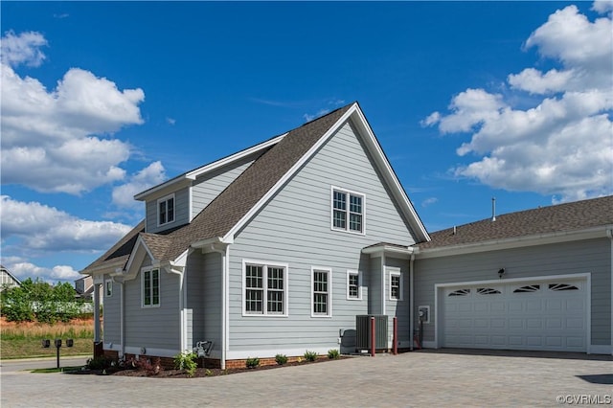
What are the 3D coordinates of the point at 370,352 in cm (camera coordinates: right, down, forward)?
(214, 500, 1998)

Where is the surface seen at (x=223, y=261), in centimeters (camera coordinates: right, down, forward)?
(-240, 168, 1727)

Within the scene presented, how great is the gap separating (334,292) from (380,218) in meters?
3.86

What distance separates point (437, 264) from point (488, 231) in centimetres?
222

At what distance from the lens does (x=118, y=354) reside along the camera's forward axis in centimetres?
2239

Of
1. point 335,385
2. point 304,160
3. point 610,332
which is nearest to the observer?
point 335,385

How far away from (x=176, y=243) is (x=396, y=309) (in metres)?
8.35

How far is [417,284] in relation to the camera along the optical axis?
2262 cm

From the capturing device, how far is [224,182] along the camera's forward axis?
851 inches

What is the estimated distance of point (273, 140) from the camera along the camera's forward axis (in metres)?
23.5

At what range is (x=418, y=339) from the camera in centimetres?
2209

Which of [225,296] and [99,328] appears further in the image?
[99,328]

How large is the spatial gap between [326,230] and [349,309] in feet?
9.54

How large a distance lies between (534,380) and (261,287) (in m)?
8.54

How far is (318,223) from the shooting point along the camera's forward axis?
66.9ft

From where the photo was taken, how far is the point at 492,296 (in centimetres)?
2023

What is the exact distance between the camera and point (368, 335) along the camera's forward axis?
20.1 m

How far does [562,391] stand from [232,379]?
7751 millimetres

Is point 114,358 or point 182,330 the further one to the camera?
point 114,358

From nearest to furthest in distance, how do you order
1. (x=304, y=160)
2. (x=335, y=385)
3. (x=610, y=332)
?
(x=335, y=385), (x=610, y=332), (x=304, y=160)

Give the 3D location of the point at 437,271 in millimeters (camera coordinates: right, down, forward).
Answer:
(4830, 2495, 22000)

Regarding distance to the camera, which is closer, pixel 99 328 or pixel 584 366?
pixel 584 366

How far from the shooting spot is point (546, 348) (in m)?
18.6
